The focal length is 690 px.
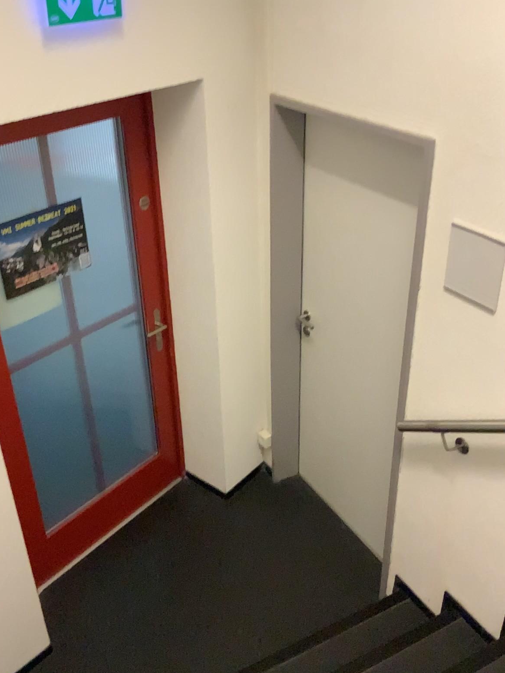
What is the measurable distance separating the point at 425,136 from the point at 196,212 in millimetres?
1118

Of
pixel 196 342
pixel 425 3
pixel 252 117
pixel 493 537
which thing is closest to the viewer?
pixel 425 3

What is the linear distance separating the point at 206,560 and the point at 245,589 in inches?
10.5

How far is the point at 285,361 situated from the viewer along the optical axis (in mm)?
3470

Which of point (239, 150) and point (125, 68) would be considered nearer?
point (125, 68)

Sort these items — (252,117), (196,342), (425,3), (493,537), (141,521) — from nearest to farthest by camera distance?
(425,3) < (493,537) < (252,117) < (196,342) < (141,521)

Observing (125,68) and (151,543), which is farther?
(151,543)

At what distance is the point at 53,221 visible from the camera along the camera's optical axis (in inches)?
107

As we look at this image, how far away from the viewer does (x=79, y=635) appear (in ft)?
9.67

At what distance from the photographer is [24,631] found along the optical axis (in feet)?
8.95

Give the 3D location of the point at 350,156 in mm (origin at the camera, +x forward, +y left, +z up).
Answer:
(2714, -381, 702)

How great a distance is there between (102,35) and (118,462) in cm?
205

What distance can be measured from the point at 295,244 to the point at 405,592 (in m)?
1.57

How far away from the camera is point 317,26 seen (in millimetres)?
2447

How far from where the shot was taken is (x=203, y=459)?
3635 millimetres

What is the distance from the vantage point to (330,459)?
3464mm

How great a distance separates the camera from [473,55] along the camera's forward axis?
1879mm

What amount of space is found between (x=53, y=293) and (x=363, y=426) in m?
1.48

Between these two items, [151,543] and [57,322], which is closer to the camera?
[57,322]

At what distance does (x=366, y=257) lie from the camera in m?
2.79

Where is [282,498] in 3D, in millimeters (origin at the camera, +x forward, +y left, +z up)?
(3674, -155, -861)

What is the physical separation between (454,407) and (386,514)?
72 cm

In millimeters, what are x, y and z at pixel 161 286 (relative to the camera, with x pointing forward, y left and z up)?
(3234, 427, 233)
